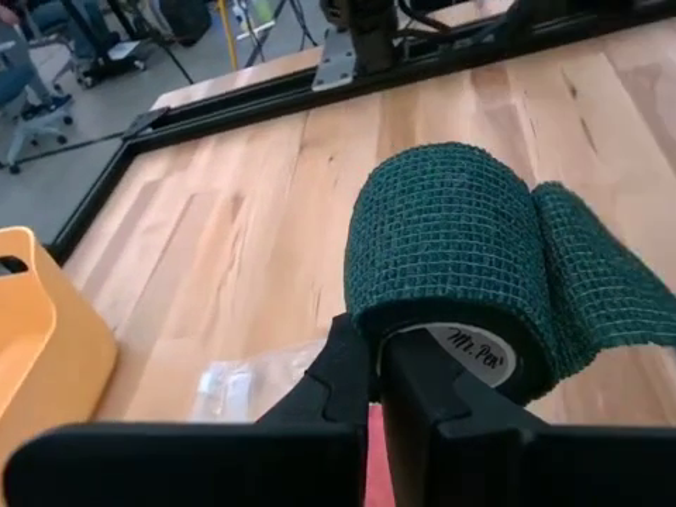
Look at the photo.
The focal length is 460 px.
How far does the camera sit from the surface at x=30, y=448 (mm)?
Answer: approx. 34 mm
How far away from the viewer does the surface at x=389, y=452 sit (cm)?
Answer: approx. 8.7 cm
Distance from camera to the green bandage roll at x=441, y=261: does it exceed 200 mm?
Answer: no
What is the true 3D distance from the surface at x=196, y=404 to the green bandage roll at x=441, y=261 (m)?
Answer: approx. 0.290 m
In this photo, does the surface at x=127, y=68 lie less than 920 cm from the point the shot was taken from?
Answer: yes
